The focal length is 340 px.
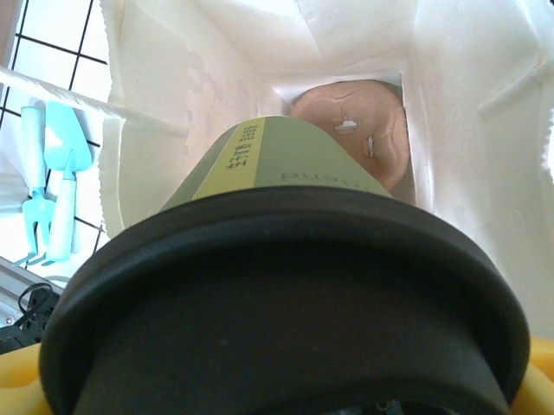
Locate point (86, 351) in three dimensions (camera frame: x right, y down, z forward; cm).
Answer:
(-3.7, 2.7, 6.6)

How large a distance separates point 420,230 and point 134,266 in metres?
0.046

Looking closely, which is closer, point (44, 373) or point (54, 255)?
point (44, 373)

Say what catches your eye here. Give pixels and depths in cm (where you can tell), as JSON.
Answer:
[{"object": "takeout coffee", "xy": [277, 160]}, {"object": "smooth dark plastic lid", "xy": [286, 282], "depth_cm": 5.3}]

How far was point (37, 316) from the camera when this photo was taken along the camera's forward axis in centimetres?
41.5

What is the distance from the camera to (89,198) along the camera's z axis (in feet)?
1.426

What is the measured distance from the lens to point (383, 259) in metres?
0.060

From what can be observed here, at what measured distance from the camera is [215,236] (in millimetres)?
52

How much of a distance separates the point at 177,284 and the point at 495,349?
63 mm

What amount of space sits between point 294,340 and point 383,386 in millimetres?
13

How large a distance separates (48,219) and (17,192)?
5.4cm

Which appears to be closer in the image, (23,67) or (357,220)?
(357,220)

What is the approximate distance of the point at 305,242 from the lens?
0.057m

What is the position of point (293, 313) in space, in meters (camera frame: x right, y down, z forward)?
(0.003, 0.015, 0.050)

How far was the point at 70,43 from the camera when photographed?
0.430 meters

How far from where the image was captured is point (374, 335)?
0.162 ft

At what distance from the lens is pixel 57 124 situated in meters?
0.419
